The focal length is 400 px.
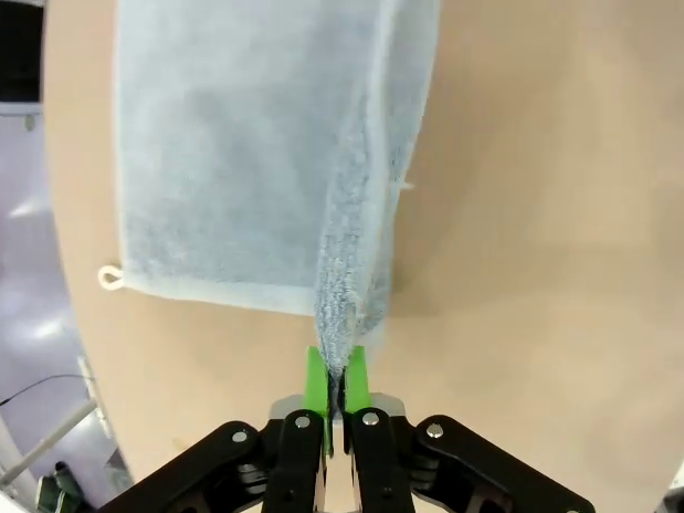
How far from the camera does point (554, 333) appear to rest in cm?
23.9

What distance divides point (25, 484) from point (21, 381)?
124.5cm

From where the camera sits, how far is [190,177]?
0.261 metres

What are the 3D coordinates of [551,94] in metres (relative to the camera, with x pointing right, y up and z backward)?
(0.124, 0.096, -0.201)

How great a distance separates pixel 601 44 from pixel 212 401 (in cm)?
39.3

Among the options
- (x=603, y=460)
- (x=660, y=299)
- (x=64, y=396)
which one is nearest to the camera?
(x=660, y=299)

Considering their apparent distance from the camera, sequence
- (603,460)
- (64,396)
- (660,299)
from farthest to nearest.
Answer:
(64,396)
(603,460)
(660,299)

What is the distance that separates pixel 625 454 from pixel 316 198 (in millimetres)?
329

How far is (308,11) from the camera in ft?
0.704

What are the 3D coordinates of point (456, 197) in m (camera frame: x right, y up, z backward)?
(0.068, 0.035, -0.231)

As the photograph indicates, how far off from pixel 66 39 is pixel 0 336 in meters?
2.554

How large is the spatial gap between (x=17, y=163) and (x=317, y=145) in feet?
6.367

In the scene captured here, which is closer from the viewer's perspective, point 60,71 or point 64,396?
point 60,71

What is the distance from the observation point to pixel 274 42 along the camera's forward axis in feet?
0.735

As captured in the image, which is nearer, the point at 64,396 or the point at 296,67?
the point at 296,67

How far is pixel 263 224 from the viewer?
0.854 feet

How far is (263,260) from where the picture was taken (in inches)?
10.54

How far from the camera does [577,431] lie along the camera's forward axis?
0.254m

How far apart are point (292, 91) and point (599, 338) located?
260 millimetres

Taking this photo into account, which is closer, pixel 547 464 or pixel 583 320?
pixel 583 320

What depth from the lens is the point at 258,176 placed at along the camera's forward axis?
0.251 metres

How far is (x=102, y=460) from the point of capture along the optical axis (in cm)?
186.8

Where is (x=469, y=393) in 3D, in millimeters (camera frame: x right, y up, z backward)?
(90, -96, -264)
